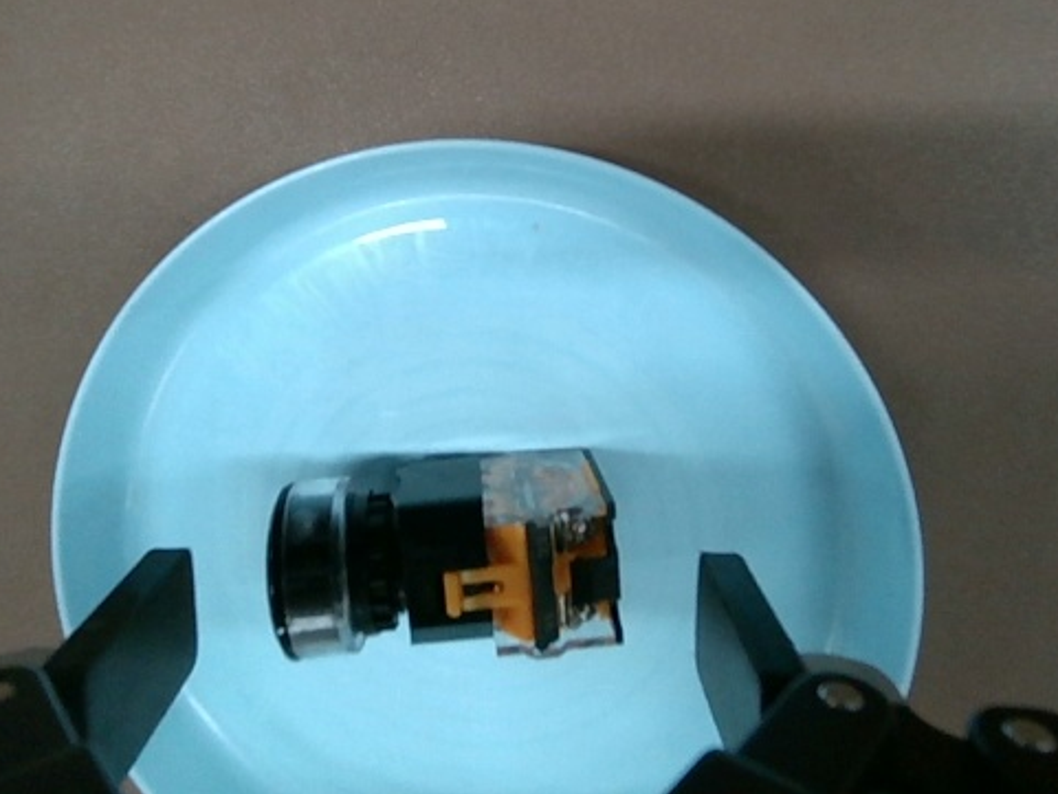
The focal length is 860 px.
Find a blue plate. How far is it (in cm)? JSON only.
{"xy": [445, 295], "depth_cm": 18.4}
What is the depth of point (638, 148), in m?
0.183
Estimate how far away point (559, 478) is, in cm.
17.3
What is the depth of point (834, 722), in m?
0.100
